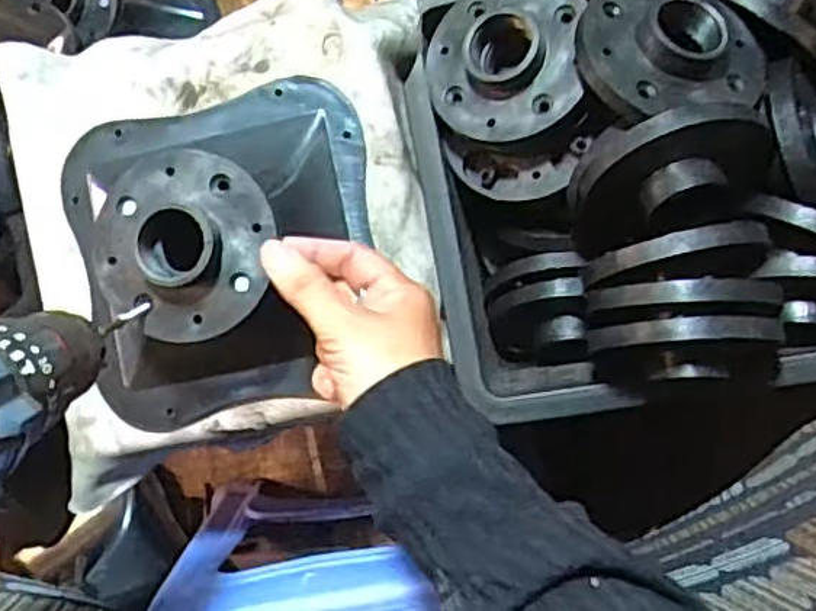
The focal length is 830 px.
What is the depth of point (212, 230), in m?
0.41
